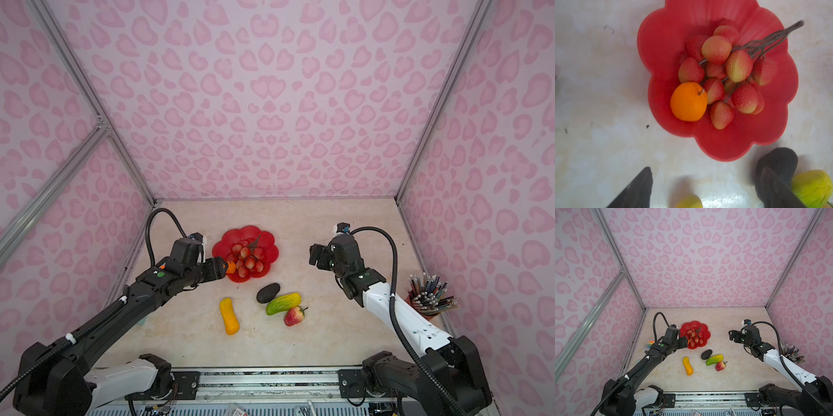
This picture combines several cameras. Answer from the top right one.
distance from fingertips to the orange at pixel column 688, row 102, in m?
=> 0.10 meters.
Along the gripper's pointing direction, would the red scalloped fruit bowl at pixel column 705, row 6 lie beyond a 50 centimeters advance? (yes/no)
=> No.
